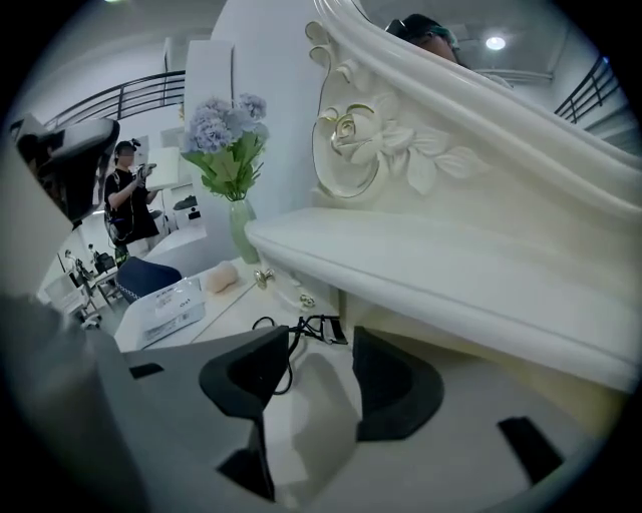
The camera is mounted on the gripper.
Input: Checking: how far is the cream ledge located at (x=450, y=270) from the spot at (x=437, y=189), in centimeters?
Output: I get 9.5 centimeters.
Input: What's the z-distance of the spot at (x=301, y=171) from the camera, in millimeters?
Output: The camera is 309 millimeters from the spot at (x=301, y=171).
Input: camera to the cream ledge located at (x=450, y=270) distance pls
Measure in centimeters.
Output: The cream ledge located at (x=450, y=270) sits about 6.8 centimeters away.
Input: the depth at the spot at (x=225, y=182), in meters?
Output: Around 0.214 meters.
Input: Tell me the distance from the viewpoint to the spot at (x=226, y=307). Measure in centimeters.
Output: 17.6 centimeters or so.
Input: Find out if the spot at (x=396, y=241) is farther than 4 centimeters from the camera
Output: Yep
